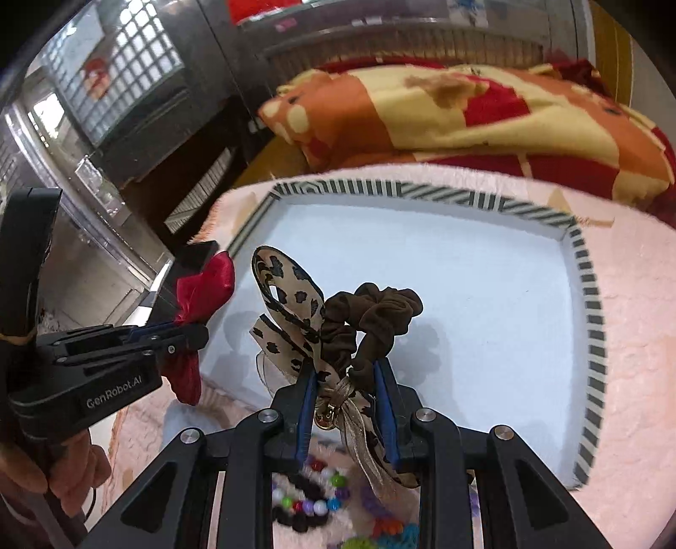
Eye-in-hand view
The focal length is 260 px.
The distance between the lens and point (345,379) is 0.112 m.
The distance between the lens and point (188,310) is 0.152 m.
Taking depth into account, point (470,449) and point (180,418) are 0.188 m apart.
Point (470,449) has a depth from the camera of 0.063 m.
